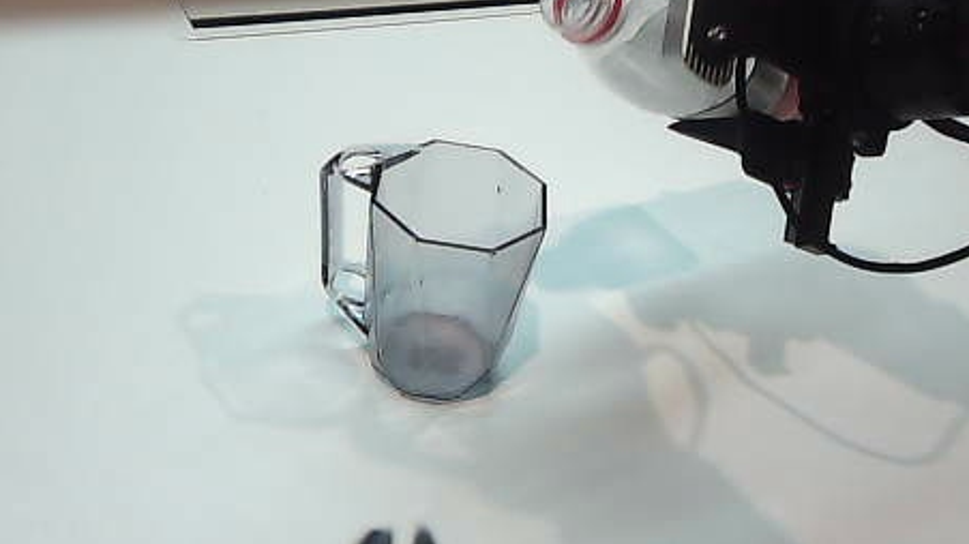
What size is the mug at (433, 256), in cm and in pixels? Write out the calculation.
Actual size ~ 12.4 cm
Edges: (433, 140), (433, 399)
Apparent size = 399 - 140 = 259 px
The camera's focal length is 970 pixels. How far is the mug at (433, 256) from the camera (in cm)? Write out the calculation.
Depth = focal length * actual size / apparent size = 970 * 12.4 / 259 = 46.4 cm
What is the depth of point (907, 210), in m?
0.667
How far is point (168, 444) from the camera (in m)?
0.425
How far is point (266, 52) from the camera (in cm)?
71.5
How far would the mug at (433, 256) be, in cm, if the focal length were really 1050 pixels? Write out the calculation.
Depth = focal length * actual size / apparent size = 1050 * 12.4 / 259 = 50.3 cm
